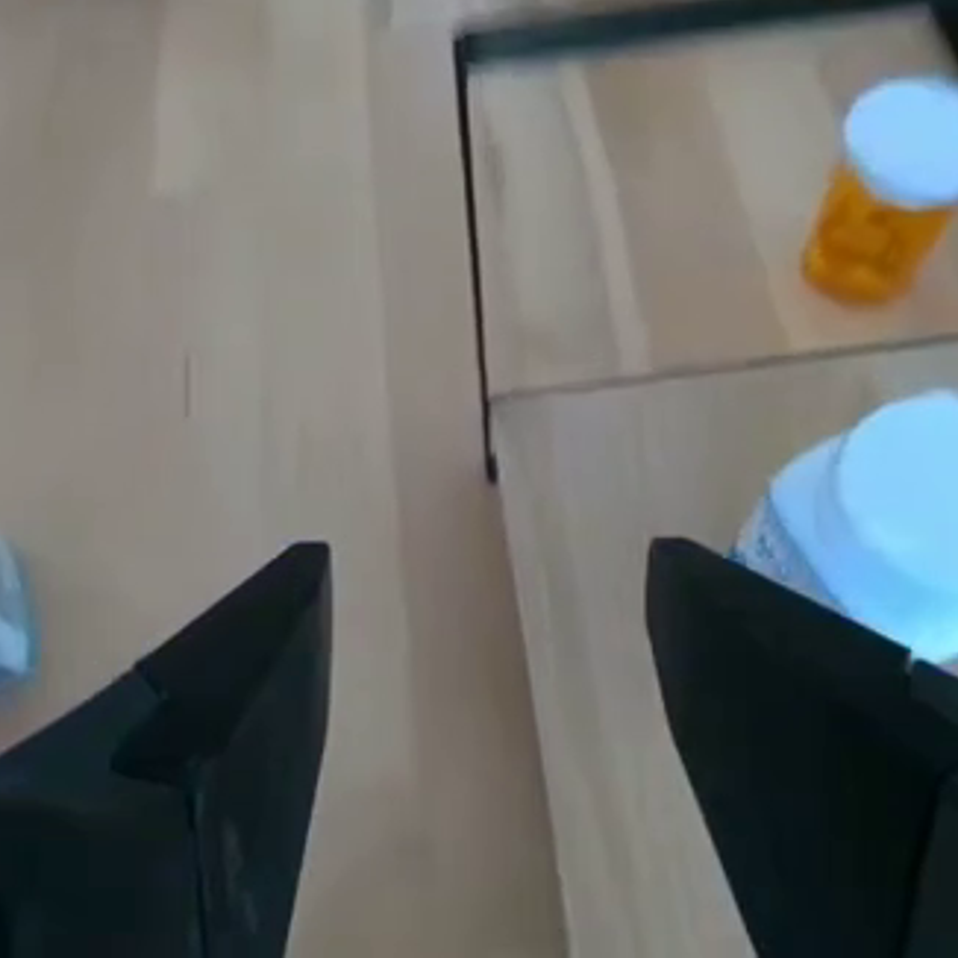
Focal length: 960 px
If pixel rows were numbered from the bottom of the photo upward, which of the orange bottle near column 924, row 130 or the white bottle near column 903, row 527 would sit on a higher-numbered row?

the orange bottle

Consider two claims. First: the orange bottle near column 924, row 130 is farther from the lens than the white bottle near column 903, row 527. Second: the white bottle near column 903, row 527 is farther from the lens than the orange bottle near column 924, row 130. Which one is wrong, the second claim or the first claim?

the second claim

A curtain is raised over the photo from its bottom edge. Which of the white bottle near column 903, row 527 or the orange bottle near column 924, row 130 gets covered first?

the white bottle

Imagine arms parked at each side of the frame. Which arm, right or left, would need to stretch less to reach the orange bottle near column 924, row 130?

right

